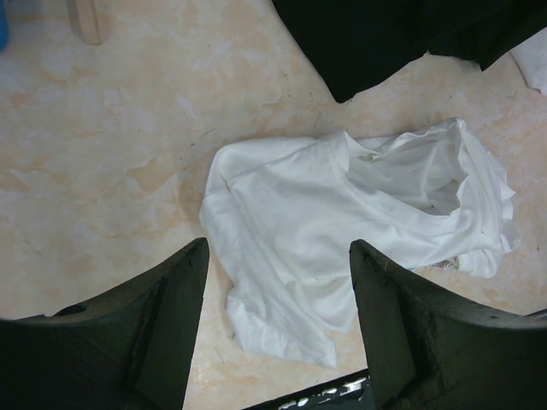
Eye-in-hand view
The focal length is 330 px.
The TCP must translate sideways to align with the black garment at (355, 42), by 3.3 inches to the right.
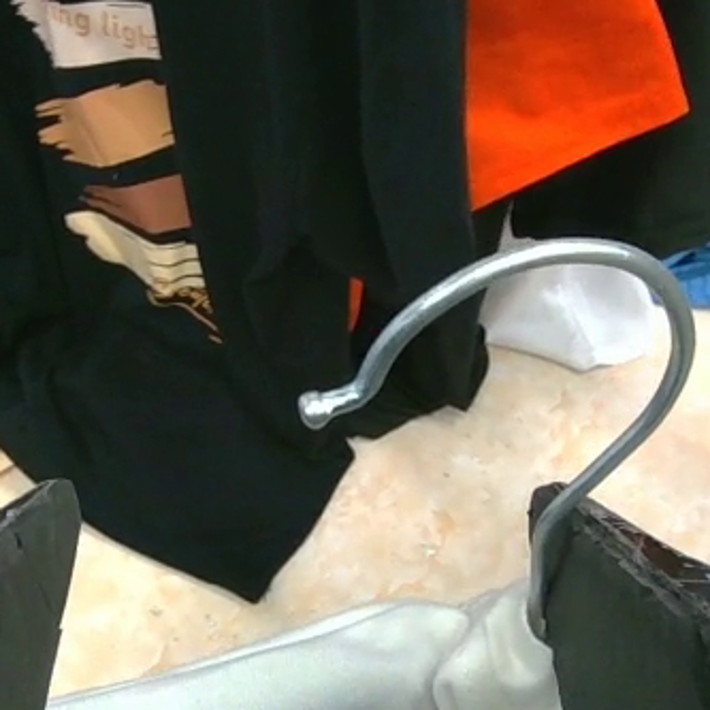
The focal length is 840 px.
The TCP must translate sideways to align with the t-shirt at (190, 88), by 2.2 inches to the left.
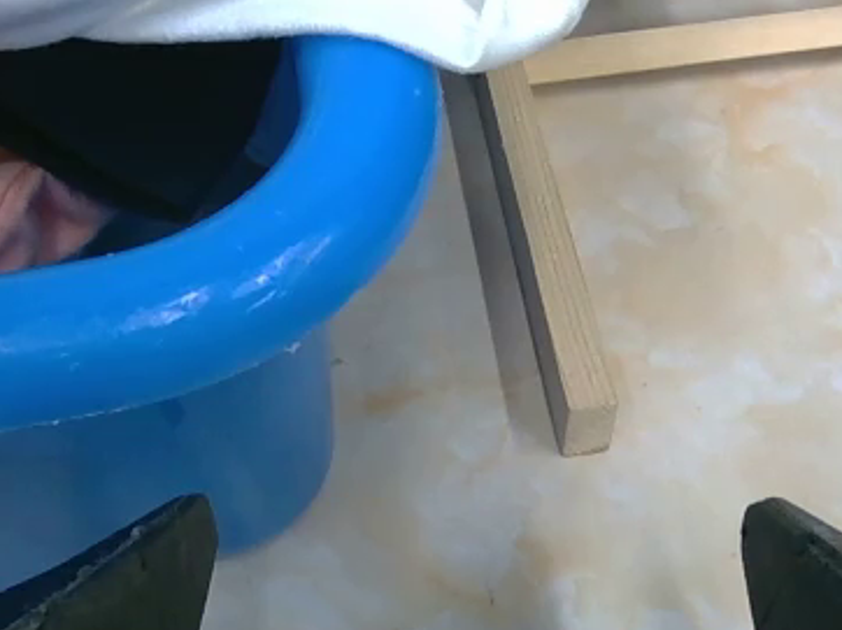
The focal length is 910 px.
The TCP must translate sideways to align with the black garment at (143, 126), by 2.6 inches to the left.
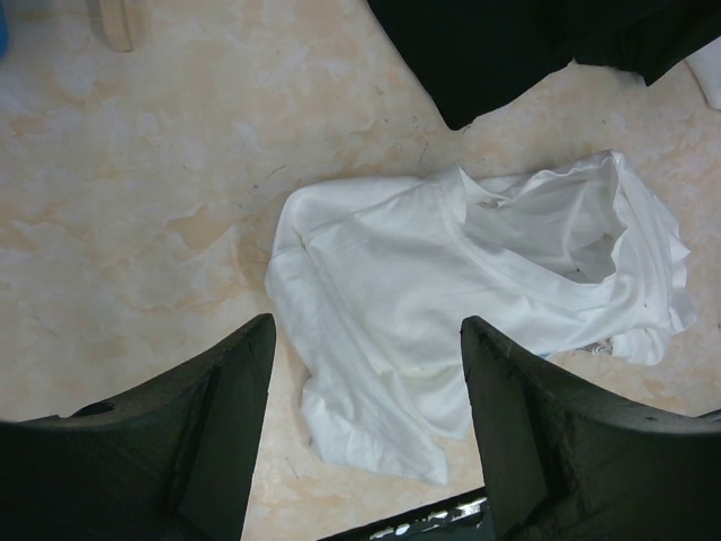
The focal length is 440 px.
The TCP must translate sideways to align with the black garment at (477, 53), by 3.5 inches to the right.
